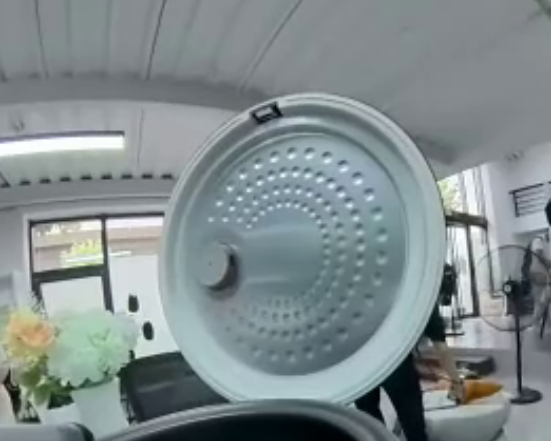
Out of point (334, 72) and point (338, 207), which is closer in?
That's point (338, 207).
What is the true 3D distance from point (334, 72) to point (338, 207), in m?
~2.63 m
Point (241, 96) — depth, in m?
Its depth is about 2.77 m.
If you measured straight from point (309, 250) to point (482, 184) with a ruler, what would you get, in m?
It's about 6.19 m.
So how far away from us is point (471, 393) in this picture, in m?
It's about 1.66 m away.
